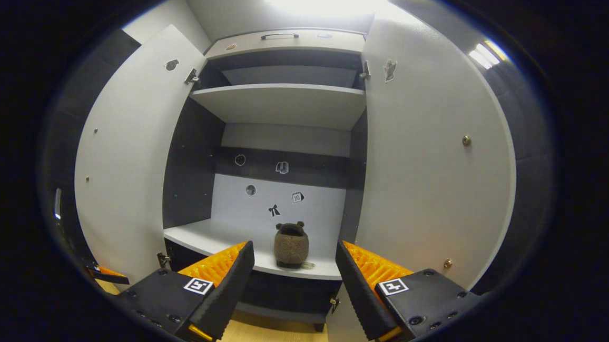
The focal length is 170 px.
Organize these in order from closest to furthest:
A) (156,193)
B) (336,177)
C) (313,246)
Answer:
(156,193), (313,246), (336,177)

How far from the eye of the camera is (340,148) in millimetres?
619

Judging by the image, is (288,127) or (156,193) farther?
(288,127)

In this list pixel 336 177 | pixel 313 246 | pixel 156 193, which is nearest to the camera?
pixel 156 193

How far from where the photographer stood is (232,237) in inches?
18.54

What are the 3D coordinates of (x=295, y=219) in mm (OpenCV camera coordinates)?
(-30, 200, 591)

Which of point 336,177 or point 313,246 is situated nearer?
point 313,246

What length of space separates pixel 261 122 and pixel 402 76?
0.565 m

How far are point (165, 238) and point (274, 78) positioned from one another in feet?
2.337

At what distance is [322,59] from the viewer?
1.356 ft

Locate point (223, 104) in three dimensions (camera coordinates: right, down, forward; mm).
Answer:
(-262, -247, 464)

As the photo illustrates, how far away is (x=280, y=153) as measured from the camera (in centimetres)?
62.8

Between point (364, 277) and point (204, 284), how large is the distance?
95 millimetres

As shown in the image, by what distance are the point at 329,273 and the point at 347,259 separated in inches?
9.65

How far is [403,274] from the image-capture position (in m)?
0.075

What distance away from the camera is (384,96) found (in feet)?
0.766

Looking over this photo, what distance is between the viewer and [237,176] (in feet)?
2.045

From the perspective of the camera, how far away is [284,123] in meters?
0.622

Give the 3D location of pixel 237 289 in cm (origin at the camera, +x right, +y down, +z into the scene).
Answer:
(-4.4, 9.2, 8.0)

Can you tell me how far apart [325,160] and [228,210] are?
0.439 metres

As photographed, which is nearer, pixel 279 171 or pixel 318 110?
pixel 318 110

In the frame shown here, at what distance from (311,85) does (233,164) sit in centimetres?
45.5

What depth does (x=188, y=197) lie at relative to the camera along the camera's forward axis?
0.450 metres
